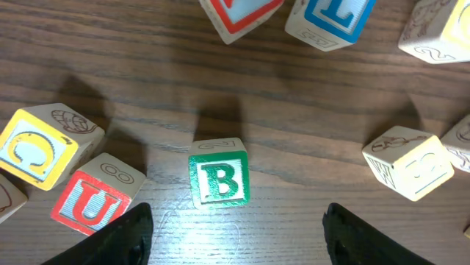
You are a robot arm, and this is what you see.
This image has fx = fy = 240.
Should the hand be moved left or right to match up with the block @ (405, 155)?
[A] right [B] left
A
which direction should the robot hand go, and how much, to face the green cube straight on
0.008 m left, 0.001 m up
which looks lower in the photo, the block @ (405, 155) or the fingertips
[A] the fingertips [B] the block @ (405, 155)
A
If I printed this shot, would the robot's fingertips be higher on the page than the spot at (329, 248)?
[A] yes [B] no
A
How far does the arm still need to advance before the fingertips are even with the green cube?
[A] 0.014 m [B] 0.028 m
B
